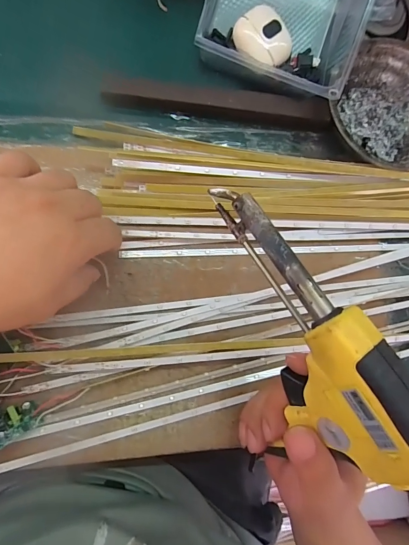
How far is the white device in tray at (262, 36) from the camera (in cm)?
30.2
